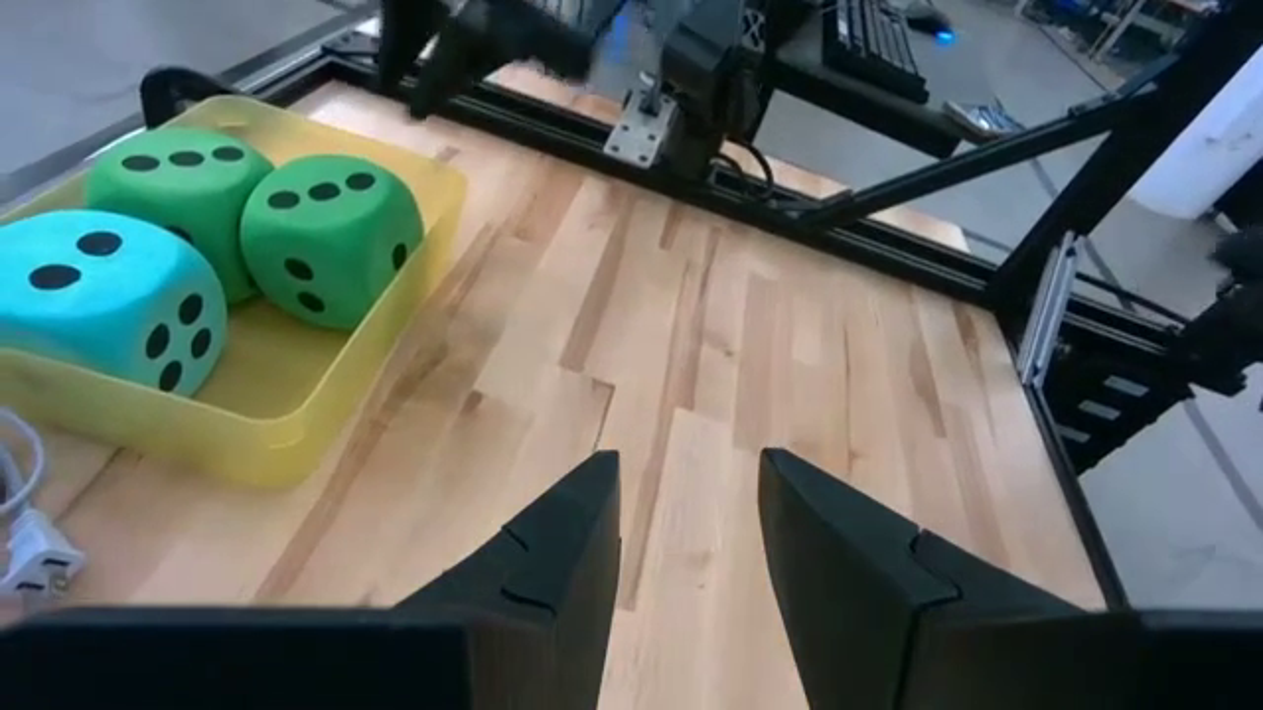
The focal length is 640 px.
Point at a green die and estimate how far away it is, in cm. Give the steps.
Pixel: (330, 219)
Opposite edges: (272, 302), (376, 165)
Apparent size = √((376 - 272)² + (302 - 165)²) = 172 px
Physical size ≈ 10.3 cm
Distance = focal length · physical size / apparent size = 640 · 10.3 / 172 = 38.3 cm
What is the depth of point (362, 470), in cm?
34.4
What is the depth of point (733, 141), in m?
0.687
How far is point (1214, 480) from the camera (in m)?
2.029
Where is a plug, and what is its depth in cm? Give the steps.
Pixel: (46, 561)
Opposite edges: (38, 593), (51, 524)
Apparent size = √((51 - 38)² + (593 - 524)²) = 70 px
Physical size ≈ 2.8 cm
Distance = focal length · physical size / apparent size = 640 · 2.8 / 70 = 25.6 cm
